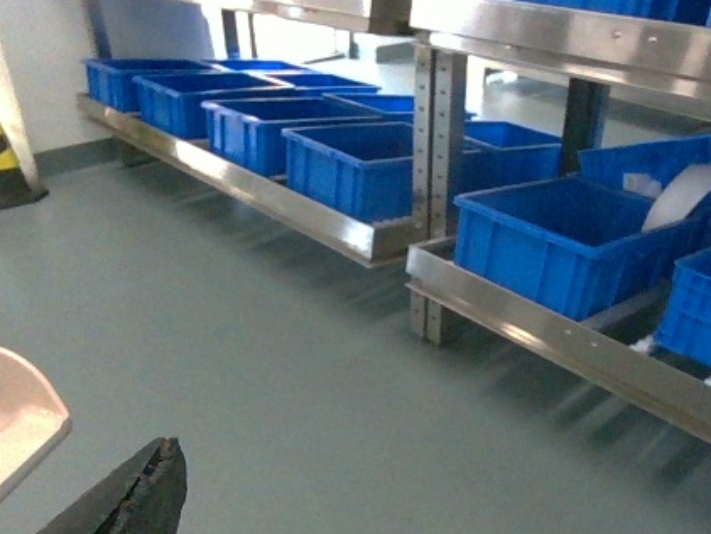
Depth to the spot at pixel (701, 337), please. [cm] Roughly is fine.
117 cm
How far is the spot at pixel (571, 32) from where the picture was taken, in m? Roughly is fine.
1.07 m
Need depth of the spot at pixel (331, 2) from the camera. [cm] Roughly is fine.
151 cm
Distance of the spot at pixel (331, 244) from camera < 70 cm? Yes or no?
No
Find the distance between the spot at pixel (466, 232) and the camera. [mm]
1410 mm
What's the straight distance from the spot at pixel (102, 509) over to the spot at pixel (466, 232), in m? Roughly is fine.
1.36 m
